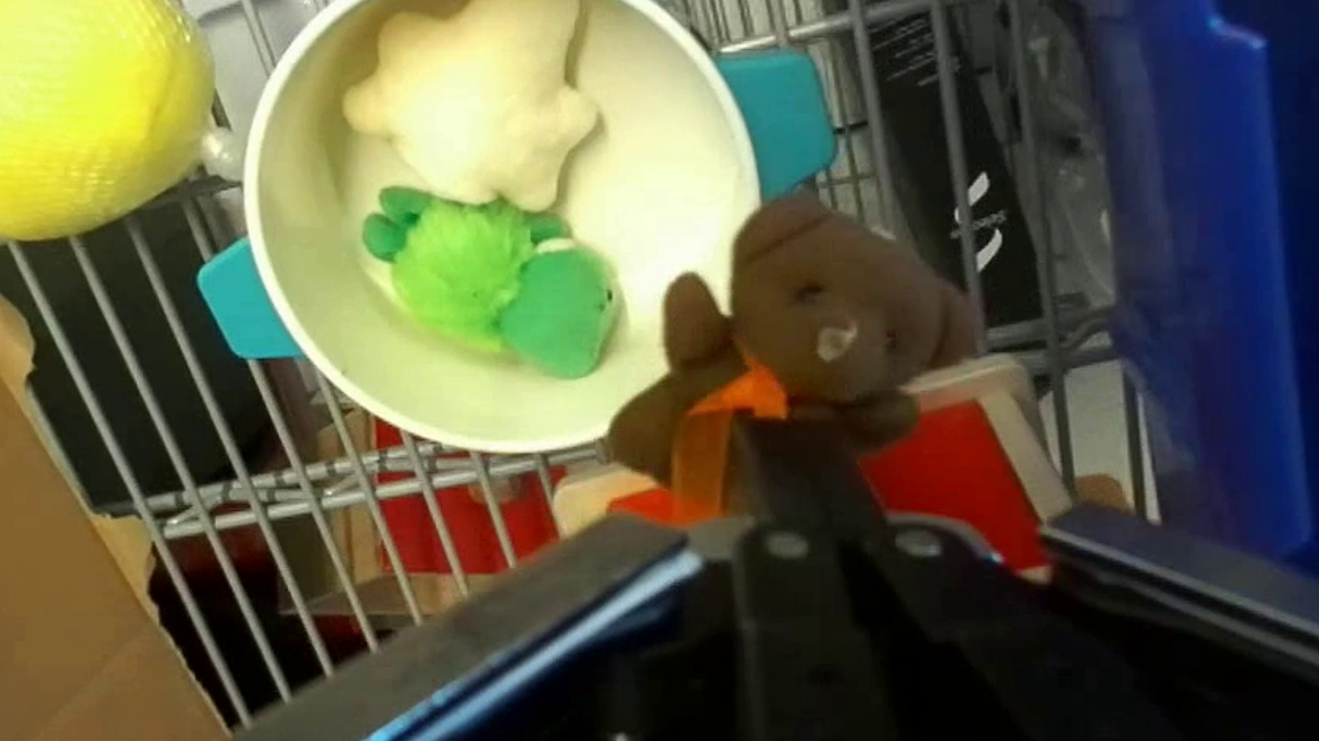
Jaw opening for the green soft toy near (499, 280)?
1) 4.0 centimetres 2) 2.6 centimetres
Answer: 1) 4.0 centimetres
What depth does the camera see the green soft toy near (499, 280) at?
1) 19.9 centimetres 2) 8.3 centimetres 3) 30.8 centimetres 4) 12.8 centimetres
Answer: 3) 30.8 centimetres
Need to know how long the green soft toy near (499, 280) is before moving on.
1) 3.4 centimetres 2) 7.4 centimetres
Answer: 2) 7.4 centimetres
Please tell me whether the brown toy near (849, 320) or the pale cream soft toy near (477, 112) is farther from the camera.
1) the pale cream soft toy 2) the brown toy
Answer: 1) the pale cream soft toy
